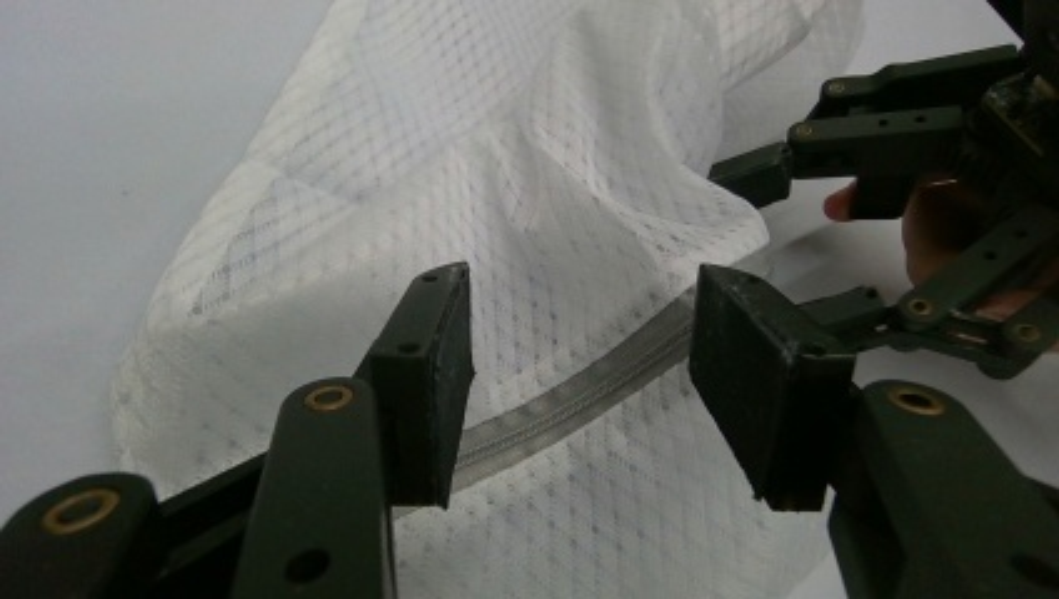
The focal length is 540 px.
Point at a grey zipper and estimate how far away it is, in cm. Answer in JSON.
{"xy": [563, 403], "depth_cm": 12.8}
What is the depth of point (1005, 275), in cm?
15.2
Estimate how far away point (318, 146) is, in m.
0.171
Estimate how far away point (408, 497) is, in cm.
7.8
